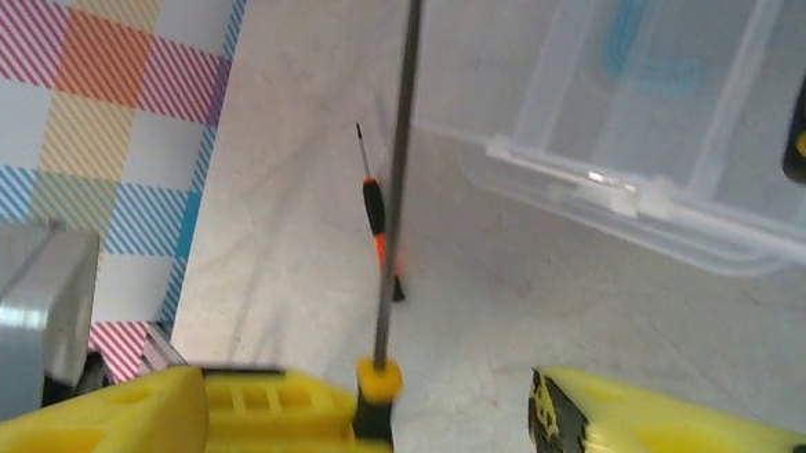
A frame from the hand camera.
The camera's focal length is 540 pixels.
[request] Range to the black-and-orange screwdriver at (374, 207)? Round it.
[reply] 16 in
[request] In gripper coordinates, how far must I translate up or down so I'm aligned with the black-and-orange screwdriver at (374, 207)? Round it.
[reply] 5 in down
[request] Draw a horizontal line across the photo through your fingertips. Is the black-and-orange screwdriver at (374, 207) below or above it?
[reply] above
